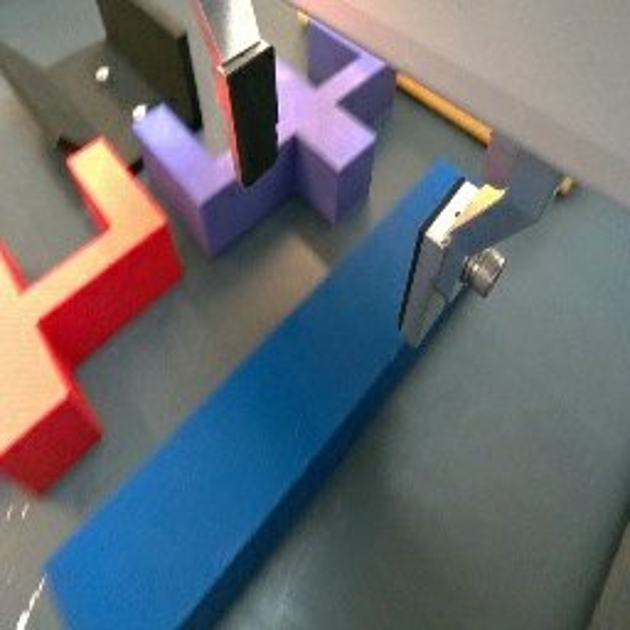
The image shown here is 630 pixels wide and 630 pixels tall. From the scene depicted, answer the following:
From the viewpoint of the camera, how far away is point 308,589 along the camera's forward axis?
0.140 metres

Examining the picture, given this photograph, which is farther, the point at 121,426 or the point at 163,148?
the point at 163,148

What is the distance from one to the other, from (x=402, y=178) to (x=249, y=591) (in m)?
0.189

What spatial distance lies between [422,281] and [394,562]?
0.080 m

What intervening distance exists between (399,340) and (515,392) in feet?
0.232

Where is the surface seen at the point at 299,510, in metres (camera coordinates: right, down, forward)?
(-0.003, 0.056, 0.145)

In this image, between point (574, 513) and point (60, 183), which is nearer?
point (574, 513)

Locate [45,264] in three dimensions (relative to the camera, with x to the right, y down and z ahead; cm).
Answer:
(-14.3, -2.1, 20.7)

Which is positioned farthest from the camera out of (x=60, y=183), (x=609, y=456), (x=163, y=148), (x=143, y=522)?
(x=60, y=183)

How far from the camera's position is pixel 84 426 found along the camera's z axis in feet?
0.506

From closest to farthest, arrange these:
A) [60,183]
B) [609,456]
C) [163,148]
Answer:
[609,456] < [163,148] < [60,183]

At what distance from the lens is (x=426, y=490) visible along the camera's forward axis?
0.509ft

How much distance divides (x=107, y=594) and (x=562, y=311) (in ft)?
0.704

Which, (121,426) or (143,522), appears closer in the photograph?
(143,522)

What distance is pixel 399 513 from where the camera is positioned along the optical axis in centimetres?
15.1

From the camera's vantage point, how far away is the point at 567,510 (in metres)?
0.152

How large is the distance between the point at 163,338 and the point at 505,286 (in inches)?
6.94

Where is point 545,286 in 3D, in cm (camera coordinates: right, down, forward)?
(12.5, -1.1, 20.1)

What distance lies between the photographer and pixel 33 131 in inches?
10.20

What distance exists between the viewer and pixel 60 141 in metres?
0.200

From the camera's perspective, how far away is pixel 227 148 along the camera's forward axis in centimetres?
25.0

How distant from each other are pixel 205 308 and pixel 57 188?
12.3 centimetres

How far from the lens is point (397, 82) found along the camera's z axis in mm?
278
